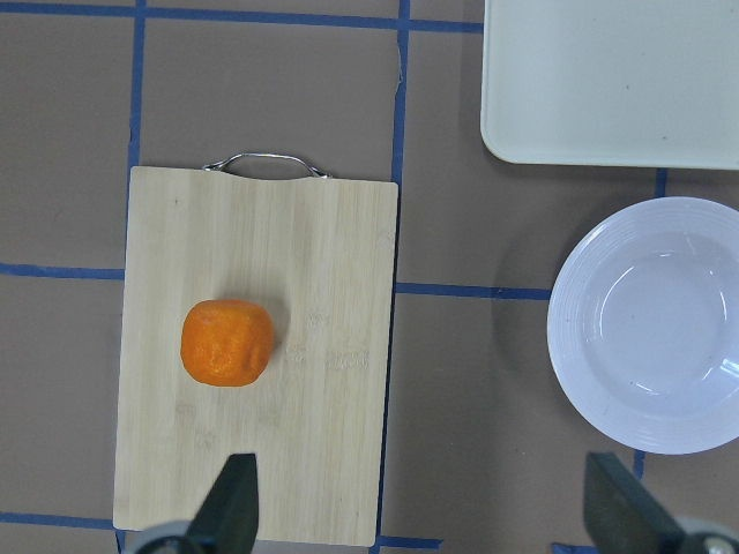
- Please find the distance between the bamboo cutting board at (301, 247) and the gripper's fingertips. In meters, please.
- The gap is 0.348 m.
- Distance of the orange at (226, 345) from the lens? In meters, please.
- About 0.420 m.
- L/R offset to the white round plate at (642, 323) from the tips? In meters, please.
- Approximately 0.230 m to the right.
- is the orange at (226, 345) more right than the gripper fingers
- No
- What's the approach distance from the fingertips to the white round plate at (642, 323)? In meters, please.
- 0.328 m along the approach axis.
